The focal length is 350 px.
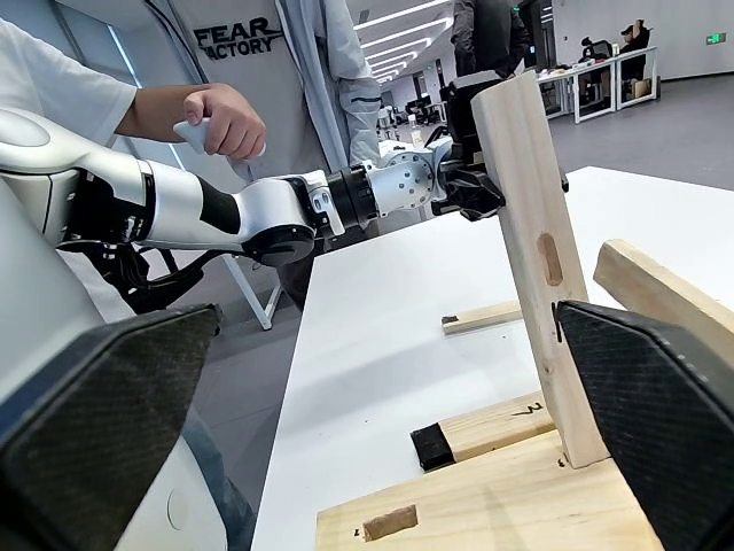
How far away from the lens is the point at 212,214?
294 mm

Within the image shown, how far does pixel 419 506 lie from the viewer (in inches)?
9.26

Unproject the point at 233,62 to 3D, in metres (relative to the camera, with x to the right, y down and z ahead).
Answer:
(-0.361, -0.565, 0.857)

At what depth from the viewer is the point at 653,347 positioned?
63mm

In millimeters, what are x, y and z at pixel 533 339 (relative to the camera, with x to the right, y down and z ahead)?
(104, 32, 236)

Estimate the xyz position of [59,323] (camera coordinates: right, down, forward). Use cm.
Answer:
(-18.3, 1.7, 19.8)

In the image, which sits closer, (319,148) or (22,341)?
(22,341)

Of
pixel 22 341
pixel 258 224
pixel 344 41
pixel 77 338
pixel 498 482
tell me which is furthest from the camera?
pixel 344 41

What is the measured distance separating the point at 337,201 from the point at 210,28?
2.684ft

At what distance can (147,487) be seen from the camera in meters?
0.07

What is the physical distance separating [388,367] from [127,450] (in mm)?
358

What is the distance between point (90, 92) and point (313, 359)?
0.47 m

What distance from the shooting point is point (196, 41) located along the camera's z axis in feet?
2.75

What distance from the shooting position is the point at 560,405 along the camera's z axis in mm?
225

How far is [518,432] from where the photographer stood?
25.9 centimetres

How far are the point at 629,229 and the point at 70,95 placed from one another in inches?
31.46

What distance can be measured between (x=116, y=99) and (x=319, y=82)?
1.670 feet

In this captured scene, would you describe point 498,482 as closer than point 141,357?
No

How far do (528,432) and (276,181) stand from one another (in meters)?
0.30

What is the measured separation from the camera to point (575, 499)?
0.21 metres

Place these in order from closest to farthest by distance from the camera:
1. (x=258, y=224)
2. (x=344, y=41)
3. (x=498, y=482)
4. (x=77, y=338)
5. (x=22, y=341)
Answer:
(x=77, y=338)
(x=22, y=341)
(x=498, y=482)
(x=258, y=224)
(x=344, y=41)

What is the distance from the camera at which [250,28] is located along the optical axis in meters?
0.84

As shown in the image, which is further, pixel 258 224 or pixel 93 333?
pixel 258 224
